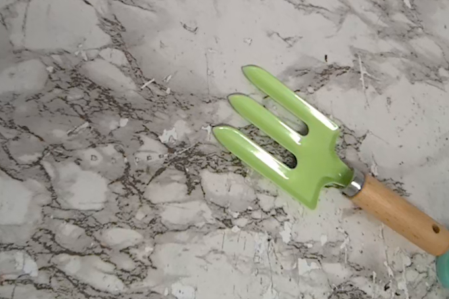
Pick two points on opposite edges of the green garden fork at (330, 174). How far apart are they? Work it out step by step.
Physical span ~ 18.6 cm
Edge pixels: (229, 96), (433, 254)
Span in pixels = sqrt((433 - 229)**2 + (254 - 96)**2) = 258 px
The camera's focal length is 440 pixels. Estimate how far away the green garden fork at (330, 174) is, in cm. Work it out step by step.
Distance from the camera = focal length * physical span / span in pixels = 440 * 18.6 / 258 = 31.7 cm
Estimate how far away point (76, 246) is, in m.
0.24
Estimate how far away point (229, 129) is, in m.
0.30
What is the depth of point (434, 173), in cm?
38.0
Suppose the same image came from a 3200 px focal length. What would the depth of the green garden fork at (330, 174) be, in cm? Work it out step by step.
Distance from the camera = focal length * physical span / span in pixels = 3200 * 18.6 / 258 = 230.7 cm
